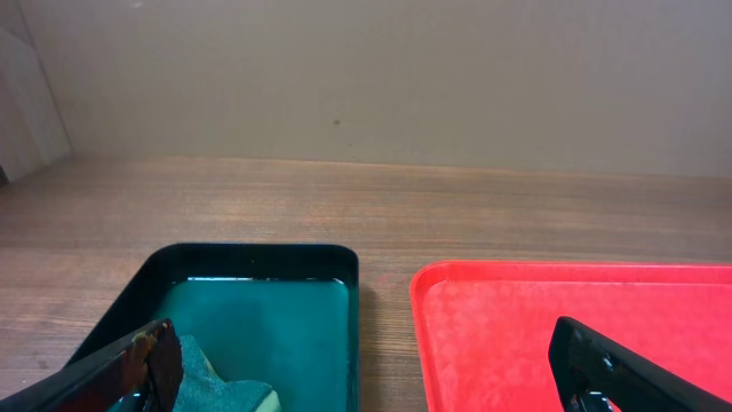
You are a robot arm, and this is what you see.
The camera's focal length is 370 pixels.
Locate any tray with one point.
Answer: (263, 309)
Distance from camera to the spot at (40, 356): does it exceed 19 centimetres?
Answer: Yes
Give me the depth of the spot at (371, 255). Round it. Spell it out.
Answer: Forty centimetres
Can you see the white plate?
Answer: No
